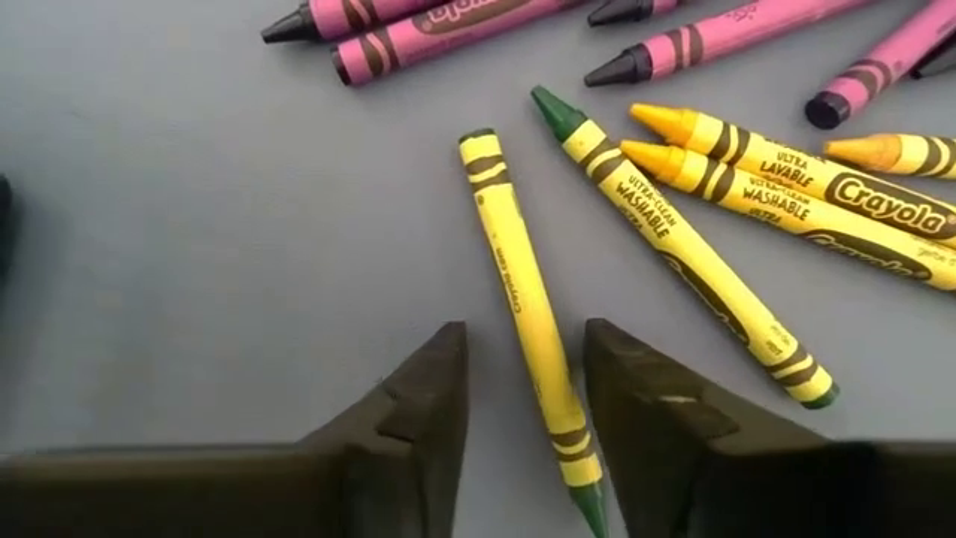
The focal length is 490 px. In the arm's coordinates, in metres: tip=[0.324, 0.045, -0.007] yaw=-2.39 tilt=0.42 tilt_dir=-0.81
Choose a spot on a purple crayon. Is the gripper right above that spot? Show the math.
Purple crayon: pixel (855, 88)
Spot straight below the gripper: (521, 349)
Gap right in the image ~ 0.070 m
Gap up in the image ~ 0.055 m
Image right, in the arm's axes = (cos(yaw), sin(yaw)) = (cos(-2.39), sin(-2.39)) = (-0.731, -0.683)
Image up, in the arm's axes = (-sin(yaw), cos(yaw)) = (0.683, -0.731)
Move = gap right * image right + gap up * image up = 0.070 * (-0.731, -0.683) + 0.055 * (0.683, -0.731) = (-0.014, -0.088) m
Target = tip + move = (0.324, 0.045) + (-0.014, -0.088) = (0.310, -0.043) m
Length of the move = sqrt((-0.014)**2 + (-0.088)**2) = 0.089 m
Lined up (within 0.02 m)? 0.089 >= 0.02, so no
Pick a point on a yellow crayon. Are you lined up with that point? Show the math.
Yellow crayon: pixel (898, 154)
Spot straight below the gripper: (521, 349)
Gap right in the image ~ 0.080 m
Gap up in the image ~ 0.042 m
Image right, in the arm's axes = (cos(yaw), sin(yaw)) = (cos(-2.39), sin(-2.39)) = (-0.731, -0.683)
Image up, in the arm's axes = (-sin(yaw), cos(yaw)) = (0.683, -0.731)
Move = gap right * image right + gap up * image up = 0.080 * (-0.731, -0.683) + 0.042 * (0.683, -0.731) = (-0.030, -0.085) m
Target = tip + move = (0.324, 0.045) + (-0.030, -0.085) = (0.294, -0.040) m
Length of the move = sqrt((-0.030)**2 + (-0.085)**2) = 0.090 m
Lined up (within 0.02 m)? 0.090 >= 0.02, so no
